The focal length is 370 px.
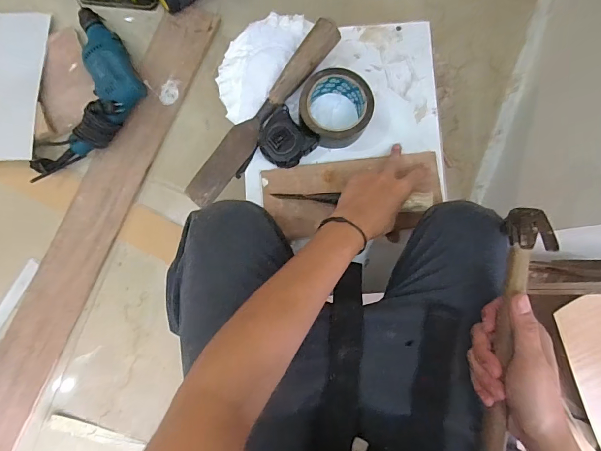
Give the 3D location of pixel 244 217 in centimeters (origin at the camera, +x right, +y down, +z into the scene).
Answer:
(-6.0, -0.9, 39.7)

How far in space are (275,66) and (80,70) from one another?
1.513ft

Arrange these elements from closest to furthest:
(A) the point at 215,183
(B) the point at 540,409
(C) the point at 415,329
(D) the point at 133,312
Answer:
1. (B) the point at 540,409
2. (C) the point at 415,329
3. (A) the point at 215,183
4. (D) the point at 133,312

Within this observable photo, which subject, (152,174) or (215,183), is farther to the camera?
(152,174)

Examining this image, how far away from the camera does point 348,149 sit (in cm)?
55.0

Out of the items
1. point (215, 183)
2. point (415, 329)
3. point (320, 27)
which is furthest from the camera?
point (215, 183)

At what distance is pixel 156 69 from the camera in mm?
750

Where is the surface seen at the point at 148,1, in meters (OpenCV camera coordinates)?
(-0.306, -0.451, 0.751)

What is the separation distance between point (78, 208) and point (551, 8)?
40.20 inches

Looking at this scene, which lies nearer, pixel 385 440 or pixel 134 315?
pixel 385 440

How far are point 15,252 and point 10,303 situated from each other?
5.68 inches

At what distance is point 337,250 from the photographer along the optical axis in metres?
0.370

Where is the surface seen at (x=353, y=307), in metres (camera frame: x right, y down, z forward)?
(0.055, 0.085, 0.387)

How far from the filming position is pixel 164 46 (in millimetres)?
754

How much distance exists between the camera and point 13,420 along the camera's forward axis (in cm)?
70.6

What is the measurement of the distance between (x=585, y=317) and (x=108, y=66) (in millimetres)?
910

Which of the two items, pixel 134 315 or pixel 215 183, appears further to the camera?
pixel 134 315

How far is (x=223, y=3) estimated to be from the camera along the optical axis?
0.756 metres

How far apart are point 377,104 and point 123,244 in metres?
0.542

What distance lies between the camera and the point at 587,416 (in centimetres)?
63.1

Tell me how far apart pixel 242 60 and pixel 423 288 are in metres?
0.413

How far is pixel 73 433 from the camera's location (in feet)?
2.309

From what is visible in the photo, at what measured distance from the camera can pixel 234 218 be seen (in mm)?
397
